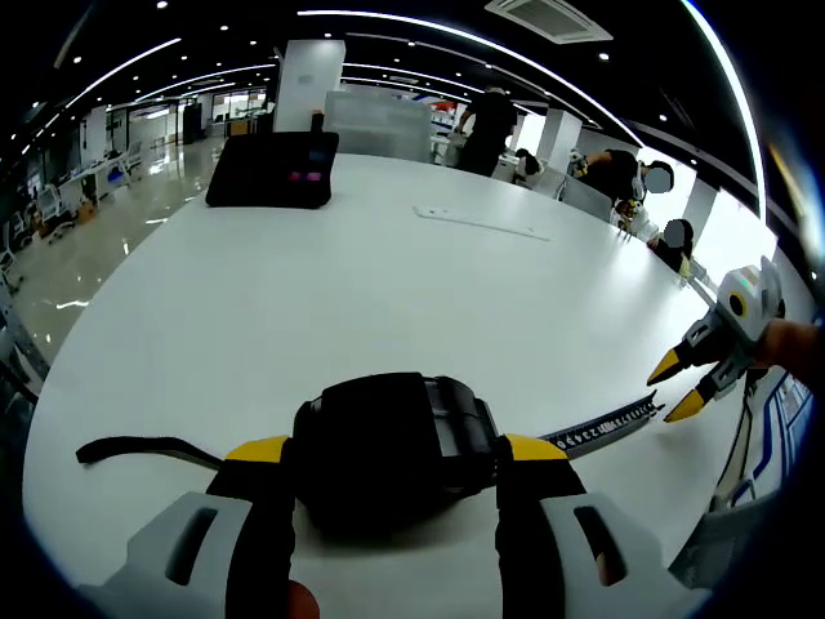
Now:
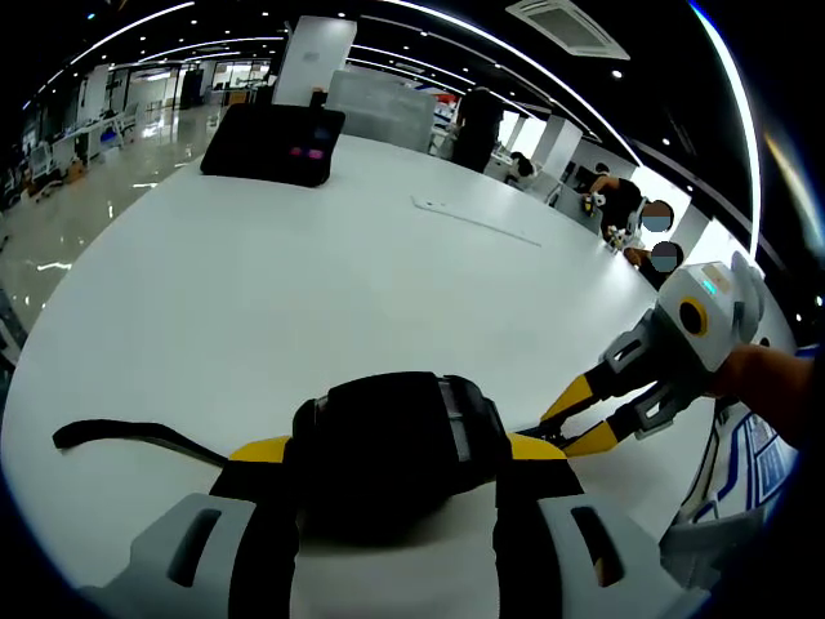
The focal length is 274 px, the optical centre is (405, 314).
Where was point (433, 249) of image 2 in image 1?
[438, 256]
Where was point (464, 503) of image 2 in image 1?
[476, 506]
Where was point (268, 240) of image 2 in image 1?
[275, 263]
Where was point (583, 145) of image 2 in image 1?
[584, 134]
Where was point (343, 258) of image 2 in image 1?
[348, 273]
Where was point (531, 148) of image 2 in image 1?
[535, 145]
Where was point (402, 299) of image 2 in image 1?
[408, 307]
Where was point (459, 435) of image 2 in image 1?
[444, 431]
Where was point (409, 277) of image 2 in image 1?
[414, 286]
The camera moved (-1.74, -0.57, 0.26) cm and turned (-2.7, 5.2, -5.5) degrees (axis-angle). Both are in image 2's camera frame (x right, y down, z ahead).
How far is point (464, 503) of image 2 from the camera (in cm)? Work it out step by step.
Same point in image 1: (476, 506)
Lens distortion: too large to triangulate
Depth by eye ≈ 13.9 cm
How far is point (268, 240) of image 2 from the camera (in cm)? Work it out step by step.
Same point in image 1: (275, 263)
Lens distortion: too large to triangulate
Depth by eye ≈ 27.0 cm
